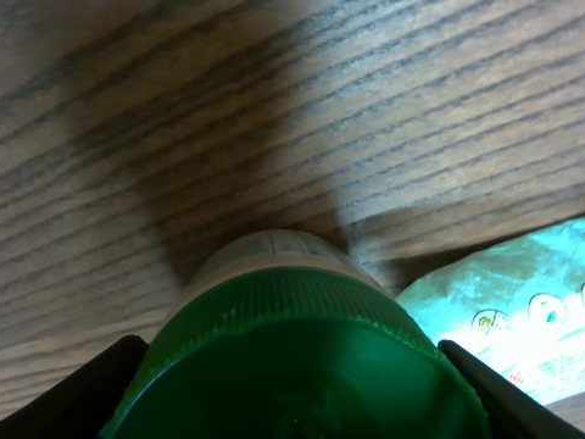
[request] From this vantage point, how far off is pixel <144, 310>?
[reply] 15.1 cm
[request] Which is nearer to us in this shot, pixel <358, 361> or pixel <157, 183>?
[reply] Pixel <358, 361>
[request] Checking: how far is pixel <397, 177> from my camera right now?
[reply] 13.1 cm
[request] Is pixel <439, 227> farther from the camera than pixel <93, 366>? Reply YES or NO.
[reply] YES
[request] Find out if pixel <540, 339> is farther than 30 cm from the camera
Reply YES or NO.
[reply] NO
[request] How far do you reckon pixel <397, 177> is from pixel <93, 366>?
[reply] 10.1 cm
